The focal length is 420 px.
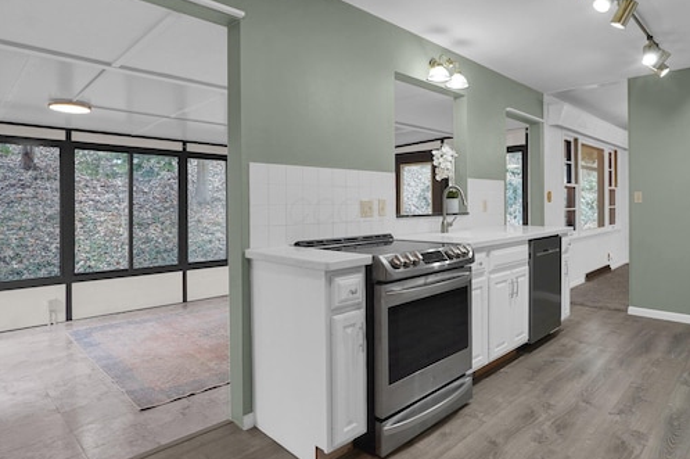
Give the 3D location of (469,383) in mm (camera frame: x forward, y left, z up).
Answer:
(2519, -748, -915)

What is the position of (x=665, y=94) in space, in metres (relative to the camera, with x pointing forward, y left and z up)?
(4.06, -3.31, 1.39)

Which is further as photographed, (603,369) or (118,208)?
(118,208)

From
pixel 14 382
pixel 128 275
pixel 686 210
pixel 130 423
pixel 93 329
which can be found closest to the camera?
pixel 130 423

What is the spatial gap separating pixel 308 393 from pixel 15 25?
265 centimetres

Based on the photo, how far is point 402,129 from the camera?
19.5 ft

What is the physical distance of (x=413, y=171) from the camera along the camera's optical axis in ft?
23.7

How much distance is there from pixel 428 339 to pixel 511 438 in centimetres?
63

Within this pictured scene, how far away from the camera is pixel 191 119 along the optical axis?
486cm

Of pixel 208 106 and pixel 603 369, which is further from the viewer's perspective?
pixel 208 106

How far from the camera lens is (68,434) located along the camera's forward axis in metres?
2.48

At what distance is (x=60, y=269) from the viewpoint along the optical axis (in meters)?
5.33

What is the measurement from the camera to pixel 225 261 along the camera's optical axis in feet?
21.7

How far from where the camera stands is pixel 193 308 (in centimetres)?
575

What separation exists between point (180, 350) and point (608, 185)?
7.17 m

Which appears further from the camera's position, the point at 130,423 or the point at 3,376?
the point at 3,376

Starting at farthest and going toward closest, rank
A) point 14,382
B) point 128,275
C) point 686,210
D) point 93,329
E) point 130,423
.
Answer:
point 128,275 → point 93,329 → point 686,210 → point 14,382 → point 130,423

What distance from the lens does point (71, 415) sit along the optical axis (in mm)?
2729

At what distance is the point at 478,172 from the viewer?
13.1ft

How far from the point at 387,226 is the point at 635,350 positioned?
2.28 meters

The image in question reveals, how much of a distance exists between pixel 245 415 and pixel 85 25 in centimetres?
243

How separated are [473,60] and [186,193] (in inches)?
170

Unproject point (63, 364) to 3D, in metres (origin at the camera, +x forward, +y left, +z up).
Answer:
(3.73, 2.32, -1.10)
